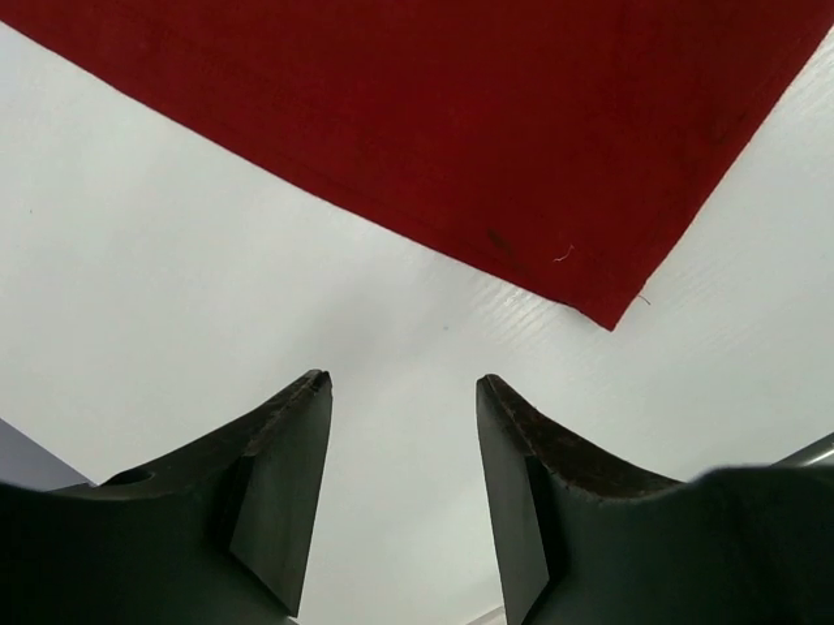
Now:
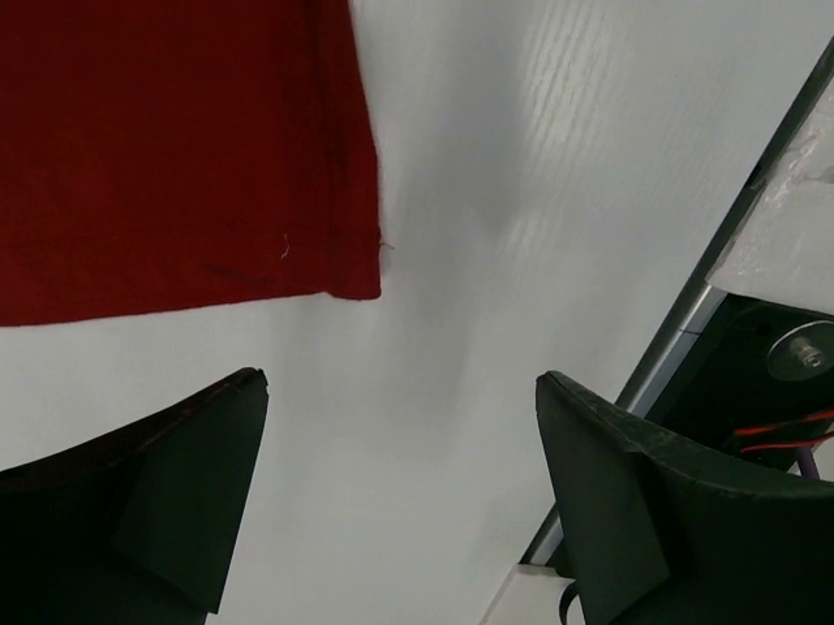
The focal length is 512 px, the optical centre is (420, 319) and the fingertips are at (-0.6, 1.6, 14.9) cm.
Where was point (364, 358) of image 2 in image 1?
[551, 370]
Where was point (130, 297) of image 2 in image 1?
[408, 217]
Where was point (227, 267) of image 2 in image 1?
[507, 242]
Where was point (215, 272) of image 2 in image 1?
[493, 240]
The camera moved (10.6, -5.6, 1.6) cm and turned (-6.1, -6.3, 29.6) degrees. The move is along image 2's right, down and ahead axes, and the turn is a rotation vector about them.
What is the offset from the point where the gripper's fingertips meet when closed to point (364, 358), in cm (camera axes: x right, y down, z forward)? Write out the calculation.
In image 1: (551, 370)
Lens distortion: small
Without the rotation = (551, 370) rotated by (6.1, 6.3, -29.6) degrees = (605, 230)
Shift in x = 605 − 364 = 241 px
Pixels from centre = 605 − 420 = 185 px
Depth = (focal length × move right − pixels from centre × move ahead) ÷ shift = (512 × 10.6 − 185 × 1.6) ÷ 241 = (5427.2 − 296) ÷ 241 = 5131.2 ÷ 241 = 21.3 cm
Right of the camera = (x − centre x) × depth ÷ focal length = (364 − 420) × 21.3 ÷ 512 = -2.3 cm
Down from the camera = (y − centre y) × depth ÷ focal length = (358 − 319) × 21.3 ÷ 512 = 1.6 cm
Offset = (right, down, depth) − fingertips = (-2.3, 1.6, 21.3) − (-0.6, 1.6, 14.9) = (-1.7, 0.0, 6.4) cm
If I closed now, would that point be between the fingertips? no
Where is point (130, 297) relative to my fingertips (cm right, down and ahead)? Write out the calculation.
In image 1: (408, 217)
Lens distortion: small
Without the rotation = (408, 217) rotated by (6.1, 6.3, -29.6) degrees = (398, 167)
Shift in x = 398 − 130 = 268 px
Pixels from centre = 398 − 420 = -22 px
Depth = (focal length × move right − pixels from centre × move ahead) ÷ shift = (512 × 10.6 − (-22) × 1.6) ÷ 268 = (5427.2 − (-35.2)) ÷ 268 = 5462.4 ÷ 268 = 20.4 cm
Right of the camera = (x − centre x) × depth ÷ focal length = (130 − 420) × 20.4 ÷ 512 = -11.6 cm
Down from the camera = (y − centre y) × depth ÷ focal length = (297 − 319) × 20.4 ÷ 512 = -0.9 cm
Offset = (right, down, depth) − fingertips = (-11.6, -0.9, 20.4) − (-0.6, 1.6, 14.9) = (-11.0, -2.5, 5.5) cm
If I closed now, would that point be between the fingertips? no
